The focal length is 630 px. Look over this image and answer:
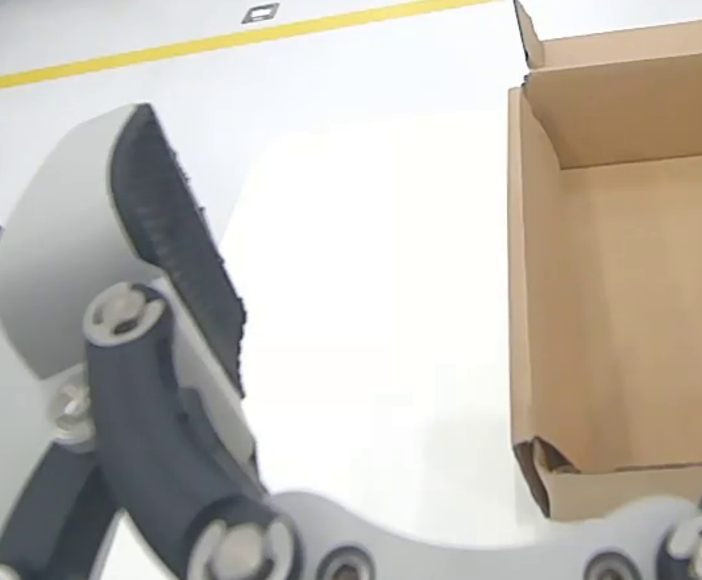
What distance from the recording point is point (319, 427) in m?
0.335

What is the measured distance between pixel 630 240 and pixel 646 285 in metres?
0.031

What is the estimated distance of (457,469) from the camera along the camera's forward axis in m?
0.300

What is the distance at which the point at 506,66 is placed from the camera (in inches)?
65.74

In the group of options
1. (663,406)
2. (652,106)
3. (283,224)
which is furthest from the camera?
(283,224)

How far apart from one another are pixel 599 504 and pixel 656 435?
0.168 feet

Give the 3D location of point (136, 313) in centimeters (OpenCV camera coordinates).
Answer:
(-2.7, 0.2, 8.8)

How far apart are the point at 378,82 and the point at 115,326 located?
5.969ft

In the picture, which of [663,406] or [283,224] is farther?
[283,224]

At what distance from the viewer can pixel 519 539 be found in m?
0.271

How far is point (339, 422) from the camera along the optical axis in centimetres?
33.3

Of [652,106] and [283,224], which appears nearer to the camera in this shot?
[652,106]

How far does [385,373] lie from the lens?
1.117 feet

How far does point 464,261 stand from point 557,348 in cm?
11.6

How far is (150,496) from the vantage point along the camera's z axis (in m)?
0.080

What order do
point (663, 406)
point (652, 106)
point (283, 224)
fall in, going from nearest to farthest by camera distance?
point (663, 406) < point (652, 106) < point (283, 224)

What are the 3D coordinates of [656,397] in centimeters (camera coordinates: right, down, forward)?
(13.2, 4.9, 27.2)

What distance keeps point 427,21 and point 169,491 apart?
204.1cm

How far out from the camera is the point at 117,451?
8.4 centimetres

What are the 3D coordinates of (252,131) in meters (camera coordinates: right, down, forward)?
(-0.288, -0.451, 1.839)

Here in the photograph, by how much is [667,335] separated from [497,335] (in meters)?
0.085

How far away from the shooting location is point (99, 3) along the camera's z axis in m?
2.715
